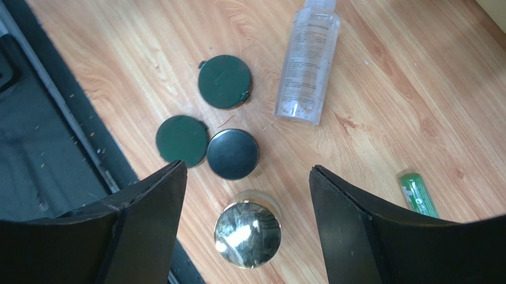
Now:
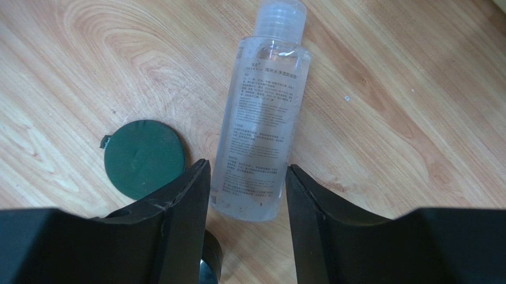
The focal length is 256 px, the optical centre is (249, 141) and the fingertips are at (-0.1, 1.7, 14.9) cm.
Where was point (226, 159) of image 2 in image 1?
[284, 81]
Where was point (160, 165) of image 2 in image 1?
[233, 84]
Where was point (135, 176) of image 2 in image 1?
[215, 89]
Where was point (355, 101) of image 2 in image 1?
[372, 66]
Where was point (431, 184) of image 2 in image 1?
[421, 134]
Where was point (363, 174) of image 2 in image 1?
[369, 117]
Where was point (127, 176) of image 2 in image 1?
[210, 88]
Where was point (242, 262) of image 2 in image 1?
[272, 165]
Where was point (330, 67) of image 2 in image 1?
[357, 40]
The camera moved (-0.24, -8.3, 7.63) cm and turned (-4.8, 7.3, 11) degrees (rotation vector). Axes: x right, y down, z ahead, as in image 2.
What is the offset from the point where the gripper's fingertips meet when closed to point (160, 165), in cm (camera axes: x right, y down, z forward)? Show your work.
Same point in image 1: (233, 84)
Lens distortion: small
With the camera's turn undone = (233, 84) rotated by (4.8, -7.3, -11) degrees = (186, 67)
Parallax in y = 67 - 165 = -98 px
Pixels from centre = 67 - 141 = -74 px
Depth = (focal length * move down - pixels from centre * move ahead) / parallax = (256 * (-8.3) - (-74) * 7.63) / (-98) = (-2124.8 - (-564.62)) / (-98) = -1560.18 / (-98) = 15.9 cm
Right of the camera = (x - centre x) * depth / focal length = (160 - 249) * 15.9 / 256 = -5.5 cm
Down from the camera = (y - centre y) * depth / focal length = (165 - 141) * 15.9 / 256 = 1.5 cm
Offset = (right, down, depth) - fingertips = (-5.5, 1.5, 15.9) - (-0.1, 1.7, 14.9) = (-5.4, -0.2, 1.0) cm
Between the fingers? no
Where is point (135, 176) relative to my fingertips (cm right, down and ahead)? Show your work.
Same point in image 1: (215, 89)
Lens distortion: small
With the camera's turn undone = (215, 89) rotated by (4.8, -7.3, -11) degrees = (168, 76)
Parallax in y = 76 - 176 = -100 px
Pixels from centre = 76 - 141 = -65 px
Depth = (focal length * move down - pixels from centre * move ahead) / parallax = (256 * (-8.3) - (-65) * 7.63) / (-100) = (-2124.8 - (-495.95)) / (-100) = -1628.85 / (-100) = 16.3 cm
Right of the camera = (x - centre x) * depth / focal length = (135 - 249) * 16.3 / 256 = -7.3 cm
Down from the camera = (y - centre y) * depth / focal length = (176 - 141) * 16.3 / 256 = 2.2 cm
Offset = (right, down, depth) - fingertips = (-7.3, 2.2, 16.3) - (-0.1, 1.7, 14.9) = (-7.2, 0.5, 1.4) cm
Between the fingers? no
